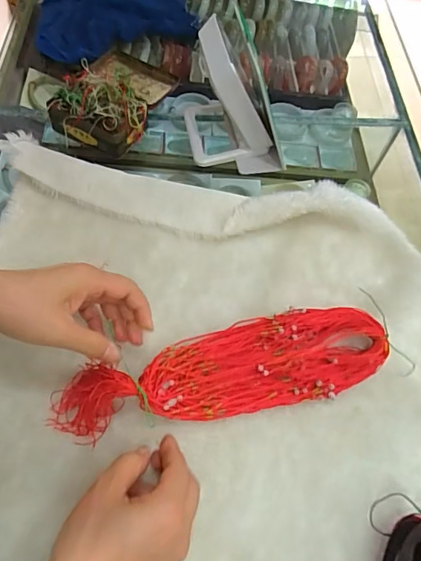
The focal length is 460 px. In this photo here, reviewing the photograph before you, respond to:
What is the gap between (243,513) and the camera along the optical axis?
0.375 m

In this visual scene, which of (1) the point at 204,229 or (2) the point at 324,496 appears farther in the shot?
(1) the point at 204,229

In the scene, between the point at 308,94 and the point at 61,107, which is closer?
the point at 61,107

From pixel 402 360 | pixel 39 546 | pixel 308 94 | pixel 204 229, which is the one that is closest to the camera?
pixel 39 546

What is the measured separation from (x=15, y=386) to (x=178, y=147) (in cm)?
42.9

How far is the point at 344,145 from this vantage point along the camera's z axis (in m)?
0.732

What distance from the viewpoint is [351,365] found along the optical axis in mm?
413

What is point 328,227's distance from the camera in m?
0.492

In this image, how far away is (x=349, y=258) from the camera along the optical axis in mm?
487

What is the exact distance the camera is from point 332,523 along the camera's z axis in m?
0.380

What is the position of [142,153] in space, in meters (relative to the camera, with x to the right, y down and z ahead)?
(-0.105, -0.194, 0.667)

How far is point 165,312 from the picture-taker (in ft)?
1.486

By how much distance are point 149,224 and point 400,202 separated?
40.6 centimetres

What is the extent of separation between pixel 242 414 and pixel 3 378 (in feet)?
0.706

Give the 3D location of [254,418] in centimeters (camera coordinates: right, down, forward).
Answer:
(3.6, 11.6, 41.1)

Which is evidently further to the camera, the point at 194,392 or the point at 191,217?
the point at 191,217

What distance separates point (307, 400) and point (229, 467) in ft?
0.291

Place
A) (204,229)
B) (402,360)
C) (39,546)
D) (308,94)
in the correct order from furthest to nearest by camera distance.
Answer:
(308,94) → (204,229) → (402,360) → (39,546)

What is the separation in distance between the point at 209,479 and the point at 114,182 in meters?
0.309

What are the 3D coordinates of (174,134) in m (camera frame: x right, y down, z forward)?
(-0.057, -0.230, 0.689)

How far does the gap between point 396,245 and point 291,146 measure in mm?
297

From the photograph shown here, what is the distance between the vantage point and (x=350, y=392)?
0.428m

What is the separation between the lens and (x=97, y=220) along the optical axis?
48.8 centimetres
